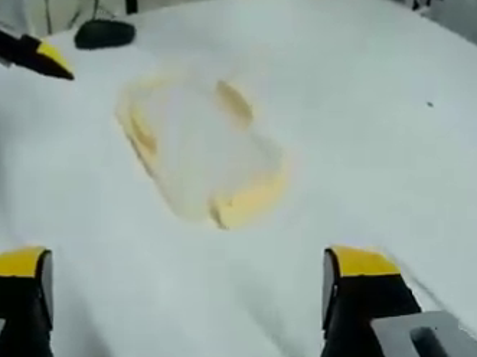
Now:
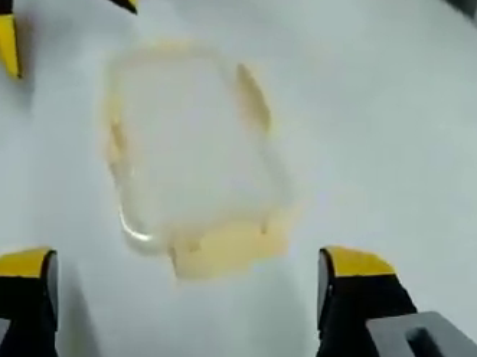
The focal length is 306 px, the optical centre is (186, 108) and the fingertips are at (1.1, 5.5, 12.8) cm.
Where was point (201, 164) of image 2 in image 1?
[212, 154]
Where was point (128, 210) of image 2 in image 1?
[167, 198]
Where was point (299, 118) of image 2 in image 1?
[276, 109]
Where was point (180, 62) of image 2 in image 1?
[172, 90]
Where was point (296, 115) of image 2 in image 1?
[273, 108]
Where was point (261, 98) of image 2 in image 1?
[241, 99]
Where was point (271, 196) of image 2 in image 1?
[264, 167]
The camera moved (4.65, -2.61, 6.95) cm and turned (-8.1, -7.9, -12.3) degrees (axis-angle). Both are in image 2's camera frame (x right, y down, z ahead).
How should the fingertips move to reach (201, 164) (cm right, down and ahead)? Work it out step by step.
In image 1: (212, 154)
Lens distortion: small
With the camera's turn undone = (212, 154) rotated by (8.1, 7.9, 12.3) degrees = (248, 120)
Parallax in x = 248 - 201 = 47 px
Pixels from centre = 248 - 186 = 62 px
Depth = (focal length * move right - pixels from centre * move ahead) / parallax = (306 * 4.65 - 62 * 6.95) / 47 = (1422.9 - 430.9) / 47 = 992 / 47 = 21.1 cm
Right of the camera = (x - centre x) * depth / focal length = (201 - 186) * 21.1 / 306 = 1.0 cm
Down from the camera = (y - centre y) * depth / focal length = (164 - 108) * 21.1 / 306 = 3.9 cm
Offset = (right, down, depth) - fingertips = (1.0, 3.9, 21.1) - (1.1, 5.5, 12.8) = (-0.1, -1.6, 8.3) cm
Between the fingers? no
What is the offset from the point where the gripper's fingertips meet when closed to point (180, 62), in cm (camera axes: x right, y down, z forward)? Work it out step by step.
In image 1: (172, 90)
Lens distortion: small
With the camera's turn undone = (172, 90) rotated by (8.1, 7.9, 12.3) degrees = (223, 48)
Parallax in x = 223 - 180 = 43 px
Pixels from centre = 223 - 186 = 37 px
Depth = (focal length * move right - pixels from centre * move ahead) / parallax = (306 * 4.65 - 37 * 6.95) / 43 = (1422.9 - 257.15) / 43 = 1165.75 / 43 = 27.1 cm
Right of the camera = (x - centre x) * depth / focal length = (180 - 186) * 27.1 / 306 = -0.5 cm
Down from the camera = (y - centre y) * depth / focal length = (62 - 108) * 27.1 / 306 = -4.1 cm
Offset = (right, down, depth) - fingertips = (-0.5, -4.1, 27.1) - (1.1, 5.5, 12.8) = (-1.6, -9.6, 14.3) cm
Between the fingers? no
